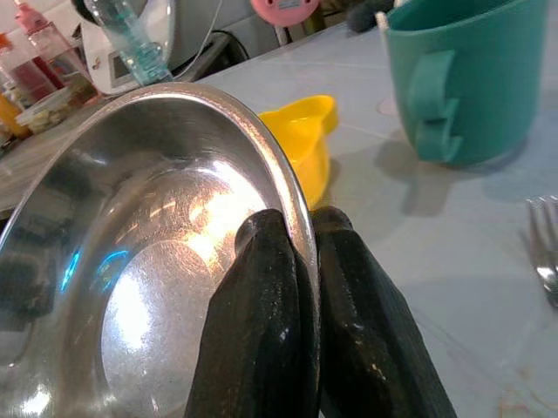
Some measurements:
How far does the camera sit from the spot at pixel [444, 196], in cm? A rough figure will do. It's about 20 cm away.
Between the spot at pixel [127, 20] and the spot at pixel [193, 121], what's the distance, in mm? Looks like 627 mm.
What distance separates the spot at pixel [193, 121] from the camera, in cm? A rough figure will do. The depth is 13 cm.
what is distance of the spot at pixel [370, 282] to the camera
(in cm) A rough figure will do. The depth is 6 cm.
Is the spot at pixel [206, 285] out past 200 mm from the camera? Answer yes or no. No
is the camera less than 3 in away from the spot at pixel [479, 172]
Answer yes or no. No
